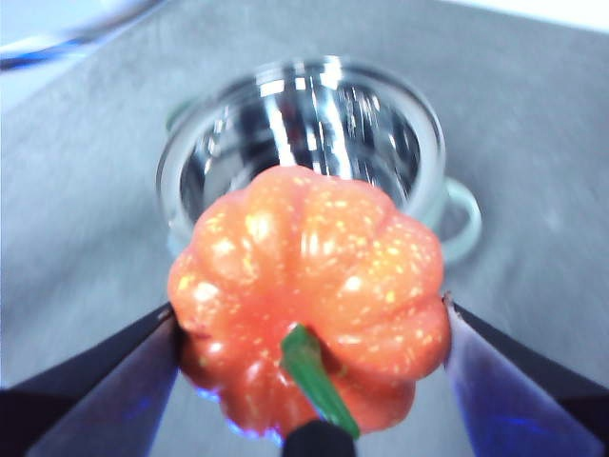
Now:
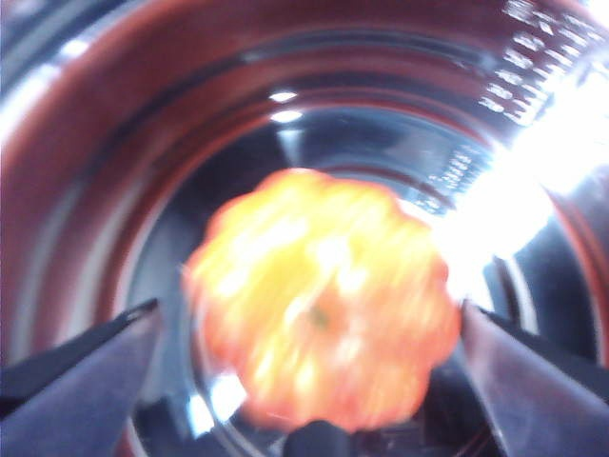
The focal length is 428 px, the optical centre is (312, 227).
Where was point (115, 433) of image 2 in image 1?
on the gripper
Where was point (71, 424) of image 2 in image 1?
on the gripper
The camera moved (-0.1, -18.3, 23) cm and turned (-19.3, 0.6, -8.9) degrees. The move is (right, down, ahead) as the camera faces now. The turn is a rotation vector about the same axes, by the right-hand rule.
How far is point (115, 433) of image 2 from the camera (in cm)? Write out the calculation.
Same point in image 1: it moves with the camera, so can't triangulate
Depth by eye ≈ 10.3 cm
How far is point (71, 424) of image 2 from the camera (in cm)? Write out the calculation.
Same point in image 1: it moves with the camera, so can't triangulate
Depth by eye ≈ 8.7 cm
